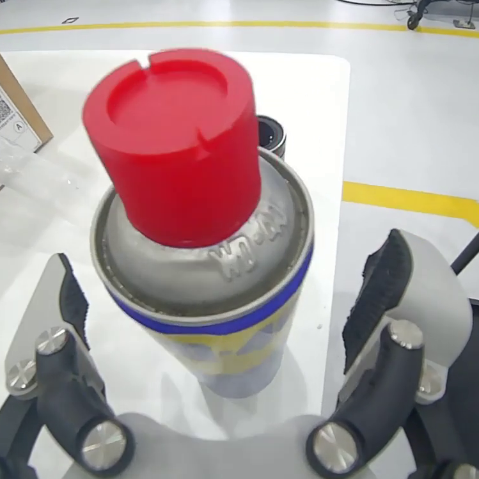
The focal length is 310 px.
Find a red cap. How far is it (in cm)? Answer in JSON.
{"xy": [173, 130], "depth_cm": 5.4}
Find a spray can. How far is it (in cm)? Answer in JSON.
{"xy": [201, 242], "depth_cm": 7.2}
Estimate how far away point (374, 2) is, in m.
2.145
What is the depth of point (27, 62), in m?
0.509
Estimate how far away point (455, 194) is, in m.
1.094
